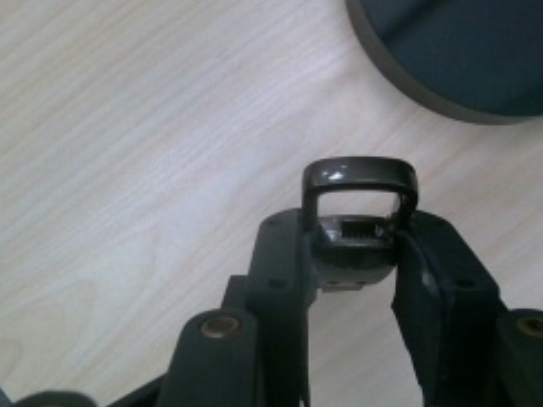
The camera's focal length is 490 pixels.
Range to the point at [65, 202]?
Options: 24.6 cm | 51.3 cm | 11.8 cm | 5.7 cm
24.6 cm
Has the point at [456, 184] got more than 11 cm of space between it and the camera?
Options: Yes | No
Yes
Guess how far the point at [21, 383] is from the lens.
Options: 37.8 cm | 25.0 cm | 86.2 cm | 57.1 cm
25.0 cm
